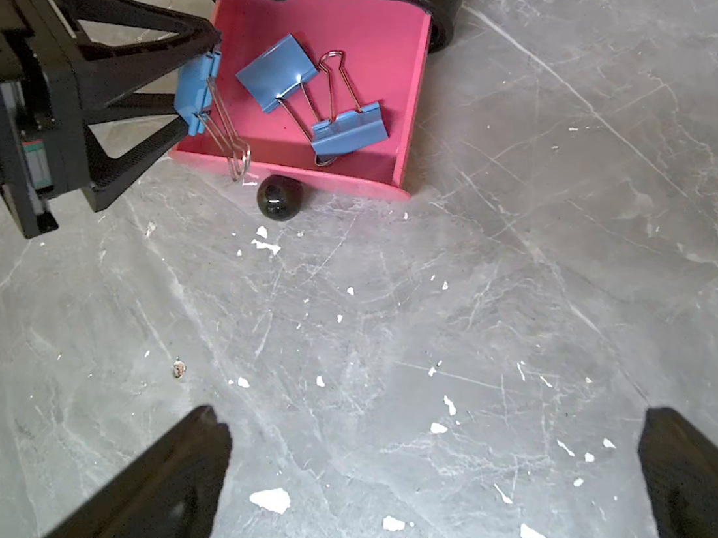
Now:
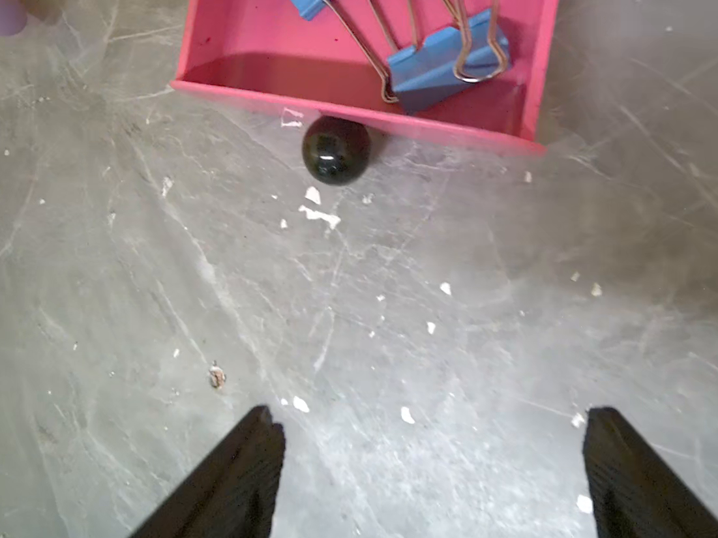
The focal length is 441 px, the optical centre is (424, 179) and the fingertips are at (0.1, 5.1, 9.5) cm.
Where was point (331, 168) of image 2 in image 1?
[276, 208]
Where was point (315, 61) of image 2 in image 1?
[271, 141]
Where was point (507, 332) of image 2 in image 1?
[389, 317]
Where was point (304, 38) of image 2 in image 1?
[264, 127]
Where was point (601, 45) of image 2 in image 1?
[450, 135]
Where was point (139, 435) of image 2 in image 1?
[109, 422]
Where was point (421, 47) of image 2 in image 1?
[334, 121]
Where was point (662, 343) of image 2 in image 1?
[483, 316]
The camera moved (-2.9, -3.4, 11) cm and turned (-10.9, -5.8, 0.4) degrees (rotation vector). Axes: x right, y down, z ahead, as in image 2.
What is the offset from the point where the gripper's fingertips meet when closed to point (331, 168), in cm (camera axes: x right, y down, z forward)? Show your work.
In image 1: (276, 208)
Lens distortion: small, but non-square pixels can throw off triangulation
Depth by eye ≈ 19.1 cm
Right of the camera = (x - centre x) · depth / focal length = (331 - 424) · 19.1 / 441 = -4.0 cm
Down from the camera = (y - centre y) · depth / focal length = (168 - 179) · 19.1 / 441 = -0.5 cm
From the fingertips = (right, down, depth) - fingertips = (-4.0, -0.5, 19.1) - (0.1, 5.1, 9.5) = (-4.1, -5.6, 9.6) cm
Would closing now pinch that exact spot? no
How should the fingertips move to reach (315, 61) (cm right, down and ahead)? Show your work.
In image 1: (271, 141)
Lens distortion: small
With the camera's turn undone = (271, 141) rotated by (10.9, 5.8, -0.4) degrees = (315, 57)
Parallax in y = 57 - 61 = -4 px, too small to triangulate
Depth by eye ≈ 22.7 cm
Right of the camera ≈ -5.6 cm
Down from the camera ≈ -5.7 cm
From the fingertips = (right, down, depth) - fingertips = (-5.6, -5.7, 22.7) - (0.1, 5.1, 9.5) = (-5.7, -10.8, 13.2) cm
Would closing now pinch that exact spot? no
